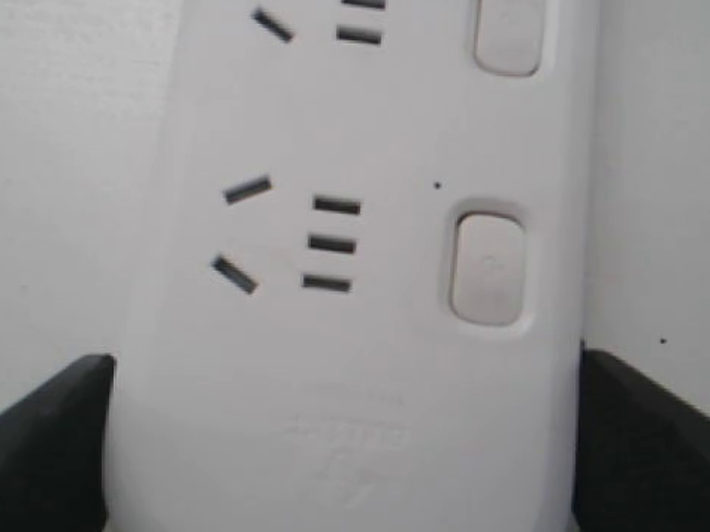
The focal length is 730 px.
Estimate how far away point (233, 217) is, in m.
0.110
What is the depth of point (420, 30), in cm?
11.9
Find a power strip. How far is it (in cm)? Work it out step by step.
Pixel: (343, 419)
Opposite edges: (148, 240), (582, 264)
Span in pixels = √((582 − 148)² + (264 − 240)²) = 435 px
Physical span ≈ 6.6 cm
Distance from the camera = focal length × physical span / span in pixels = 730 × 6.6 / 435 = 11.1 cm
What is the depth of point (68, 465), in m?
0.102
